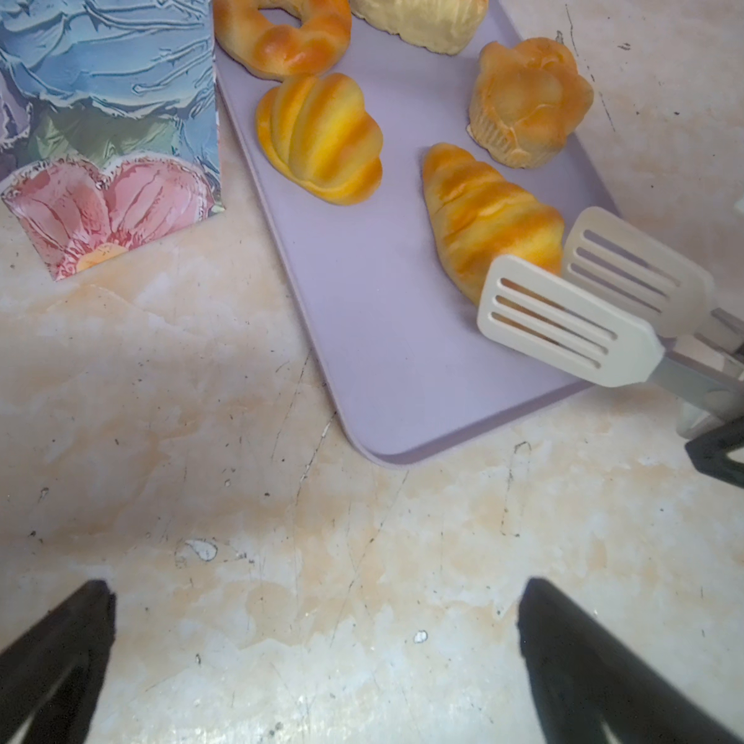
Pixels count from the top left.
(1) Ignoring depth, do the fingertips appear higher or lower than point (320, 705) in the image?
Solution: higher
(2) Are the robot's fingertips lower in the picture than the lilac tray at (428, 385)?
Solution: yes
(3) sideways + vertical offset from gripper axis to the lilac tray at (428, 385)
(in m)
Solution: 0.074 meters right; 0.041 meters down
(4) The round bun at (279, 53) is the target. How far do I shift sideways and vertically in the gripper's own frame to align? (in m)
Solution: 0.021 meters left; 0.140 meters up
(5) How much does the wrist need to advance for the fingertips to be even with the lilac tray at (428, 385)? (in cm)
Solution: 17.0 centimeters
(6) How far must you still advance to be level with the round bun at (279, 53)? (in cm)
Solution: 29.1 centimeters
